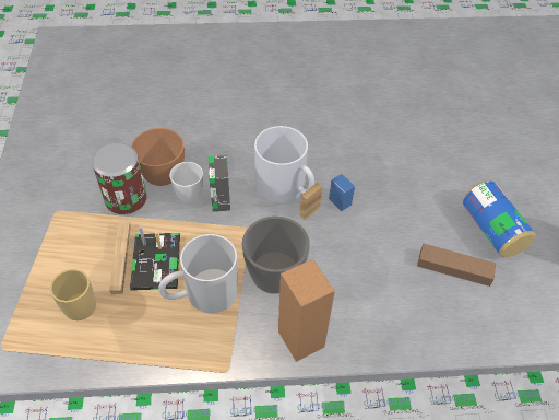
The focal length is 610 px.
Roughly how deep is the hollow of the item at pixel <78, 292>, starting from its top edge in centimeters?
6.2

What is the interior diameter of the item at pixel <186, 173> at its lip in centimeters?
5.3

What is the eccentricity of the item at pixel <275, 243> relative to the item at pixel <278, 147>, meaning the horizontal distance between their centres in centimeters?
19.3

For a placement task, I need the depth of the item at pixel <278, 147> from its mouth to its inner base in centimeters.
9.6

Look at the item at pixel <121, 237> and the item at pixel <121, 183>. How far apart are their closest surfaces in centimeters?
2.2

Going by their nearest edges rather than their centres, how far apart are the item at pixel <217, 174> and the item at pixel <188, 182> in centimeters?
1.1

